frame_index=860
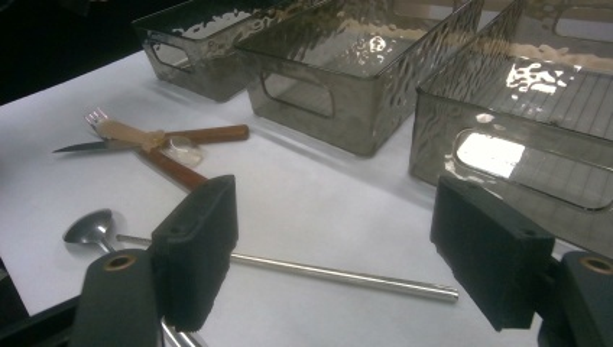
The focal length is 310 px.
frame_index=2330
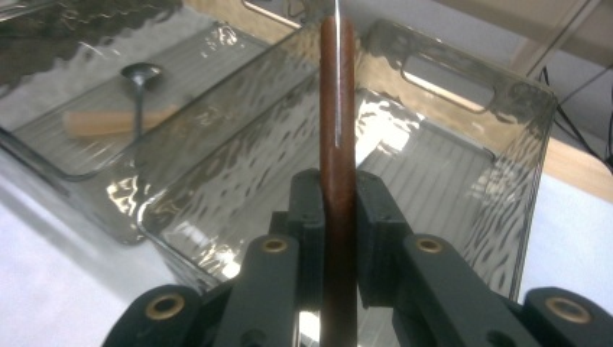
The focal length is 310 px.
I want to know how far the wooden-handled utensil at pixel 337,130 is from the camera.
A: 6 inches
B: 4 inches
B
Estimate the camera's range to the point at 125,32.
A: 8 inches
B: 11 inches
B
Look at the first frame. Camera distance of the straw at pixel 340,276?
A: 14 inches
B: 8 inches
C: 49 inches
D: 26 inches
B
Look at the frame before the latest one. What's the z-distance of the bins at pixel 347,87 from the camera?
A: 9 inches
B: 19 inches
A
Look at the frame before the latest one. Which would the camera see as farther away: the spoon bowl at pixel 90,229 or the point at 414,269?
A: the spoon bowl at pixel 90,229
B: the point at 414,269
A
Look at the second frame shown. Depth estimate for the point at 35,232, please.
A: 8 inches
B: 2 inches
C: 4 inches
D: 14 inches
A
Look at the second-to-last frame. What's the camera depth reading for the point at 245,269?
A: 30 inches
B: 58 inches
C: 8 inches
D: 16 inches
C
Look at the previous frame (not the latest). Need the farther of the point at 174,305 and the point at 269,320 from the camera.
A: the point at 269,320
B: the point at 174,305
A
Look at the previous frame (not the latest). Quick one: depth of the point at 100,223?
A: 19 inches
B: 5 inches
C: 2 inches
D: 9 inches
D
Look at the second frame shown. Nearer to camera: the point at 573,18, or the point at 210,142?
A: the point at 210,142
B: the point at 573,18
A
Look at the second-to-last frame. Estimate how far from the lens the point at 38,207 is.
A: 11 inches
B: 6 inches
A
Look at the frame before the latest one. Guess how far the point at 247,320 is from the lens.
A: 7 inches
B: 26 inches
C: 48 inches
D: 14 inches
A
